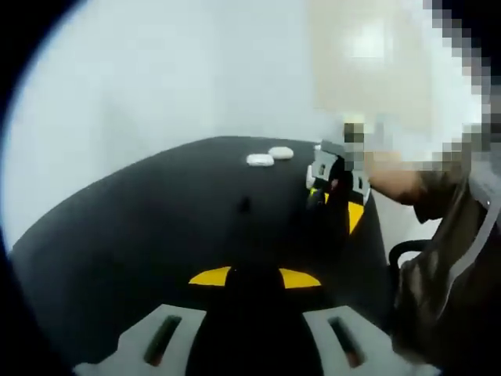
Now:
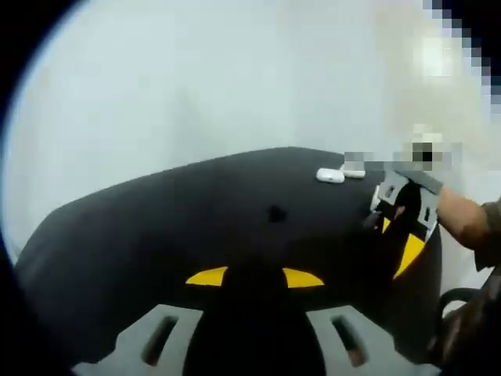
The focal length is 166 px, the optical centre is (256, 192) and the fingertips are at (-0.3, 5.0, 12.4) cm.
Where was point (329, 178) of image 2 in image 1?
[259, 163]
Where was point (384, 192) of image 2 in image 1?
[317, 170]
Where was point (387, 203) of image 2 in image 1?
[322, 179]
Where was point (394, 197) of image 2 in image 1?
[327, 173]
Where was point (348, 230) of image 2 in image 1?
[294, 209]
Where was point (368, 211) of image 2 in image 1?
[306, 189]
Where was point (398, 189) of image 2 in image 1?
[329, 166]
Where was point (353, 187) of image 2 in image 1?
[286, 169]
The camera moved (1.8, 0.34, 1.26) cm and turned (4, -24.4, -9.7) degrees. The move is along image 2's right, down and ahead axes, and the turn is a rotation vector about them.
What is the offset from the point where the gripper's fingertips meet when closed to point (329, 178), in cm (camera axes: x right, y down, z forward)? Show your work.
Same point in image 1: (259, 163)
Lens distortion: too large to triangulate
Depth by eye ≈ 31.0 cm
Right of the camera ≈ 14.6 cm
Down from the camera ≈ -2.8 cm
Offset = (right, down, depth) − fingertips = (14.6, -2.8, 31.0) − (-0.3, 5.0, 12.4) = (14.9, -7.8, 18.6) cm
Would closing now pinch that exact spot? no
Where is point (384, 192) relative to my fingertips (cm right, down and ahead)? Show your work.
Same point in image 1: (317, 170)
Lens distortion: too large to triangulate
Depth by eye ≈ 14.5 cm
Right of the camera ≈ 14.4 cm
Down from the camera ≈ 0.0 cm
Offset = (right, down, depth) − fingertips = (14.4, 0.0, 14.5) − (-0.3, 5.0, 12.4) = (14.7, -5.0, 2.1) cm
Would closing now pinch that exact spot? no
